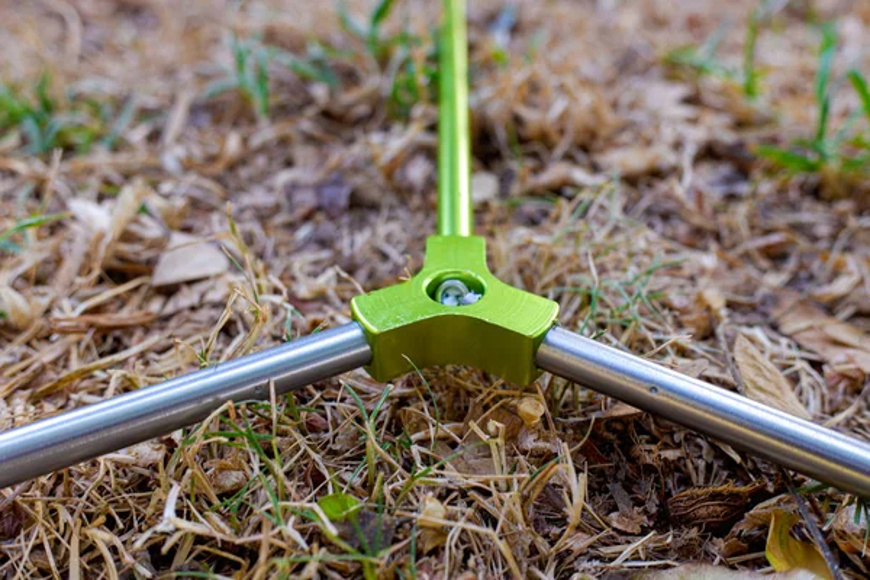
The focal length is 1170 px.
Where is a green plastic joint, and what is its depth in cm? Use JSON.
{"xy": [454, 326], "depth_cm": 25.4}
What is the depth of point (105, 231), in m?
0.318
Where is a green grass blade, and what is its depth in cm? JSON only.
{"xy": [825, 77], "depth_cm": 34.4}
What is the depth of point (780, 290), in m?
0.315
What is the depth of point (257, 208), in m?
0.340
